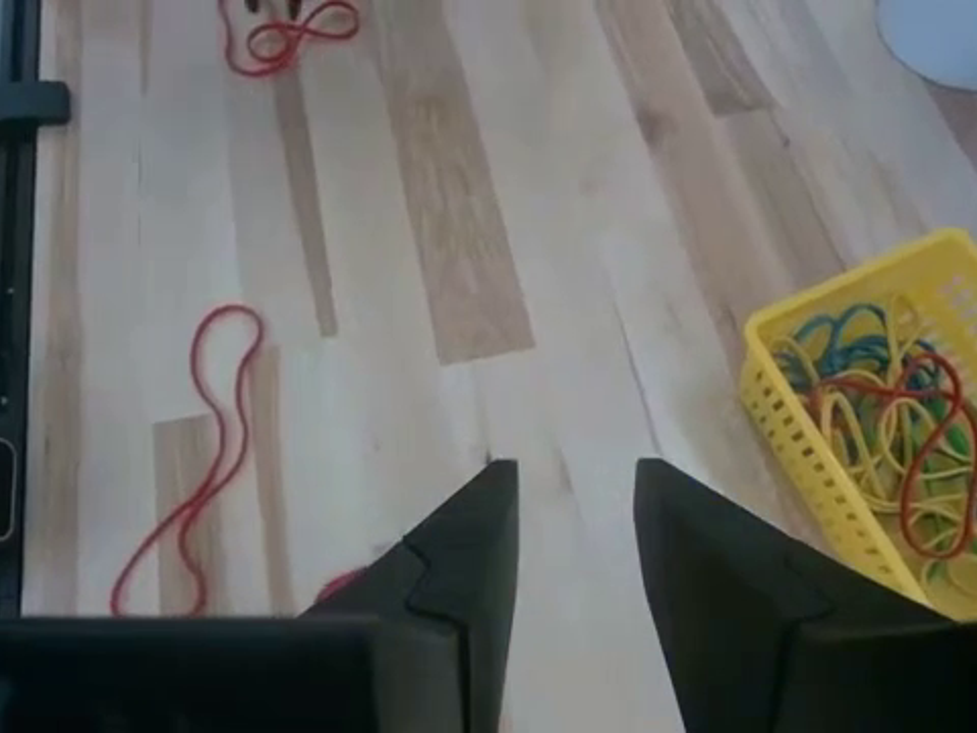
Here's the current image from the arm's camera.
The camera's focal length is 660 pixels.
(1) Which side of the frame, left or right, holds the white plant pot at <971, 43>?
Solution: Right
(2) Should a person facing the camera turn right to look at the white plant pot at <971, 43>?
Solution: No
